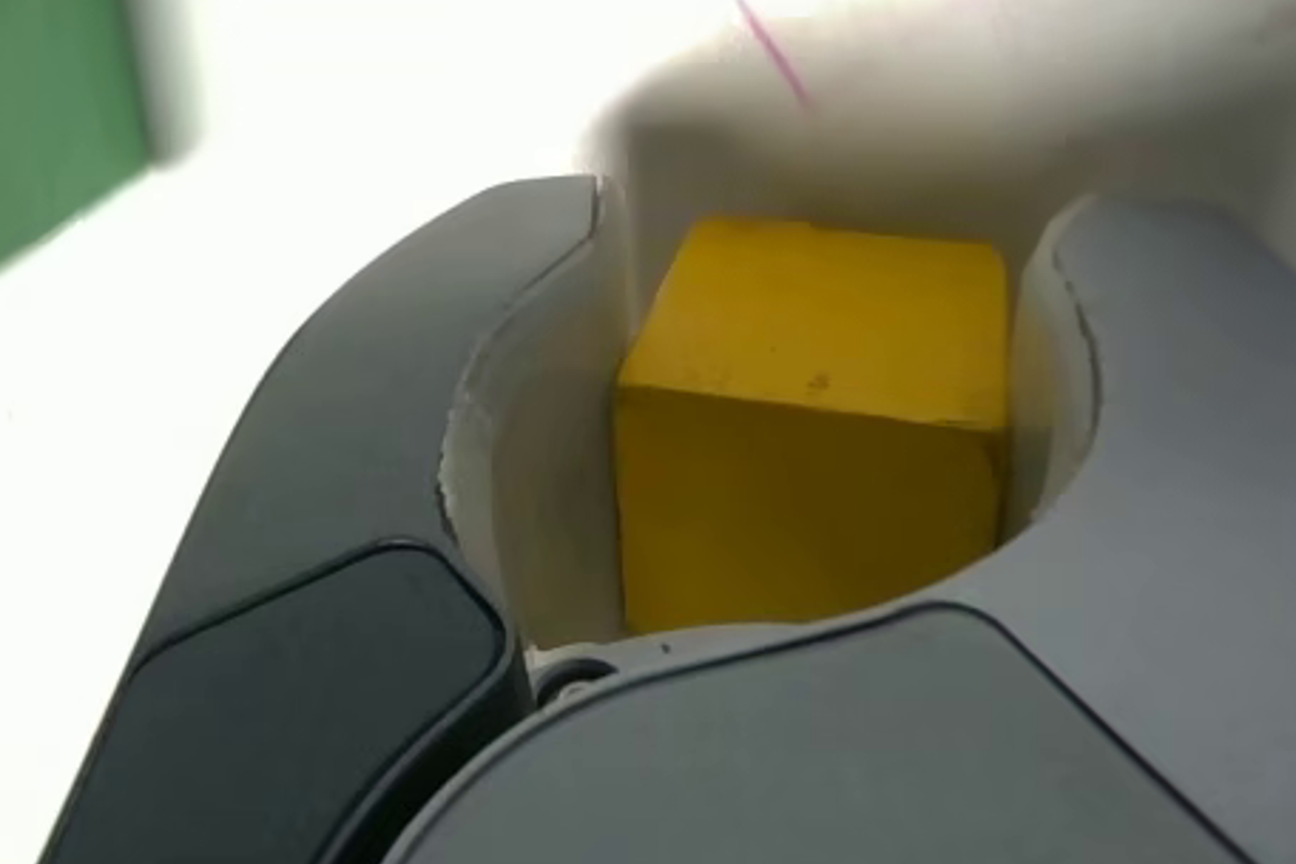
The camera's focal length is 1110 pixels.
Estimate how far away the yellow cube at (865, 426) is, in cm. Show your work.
Physical size ≈ 3.9 cm
Opposite edges: (615, 426), (1004, 426)
Size in the image = 1004 - 615 = 389 px
Distance from the camera = focal length * physical size / size in the image = 1110 * 3.9 / 389 = 11.1 cm
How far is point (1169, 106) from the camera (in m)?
0.133
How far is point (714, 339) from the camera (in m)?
0.120
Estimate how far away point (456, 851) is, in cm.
5.3
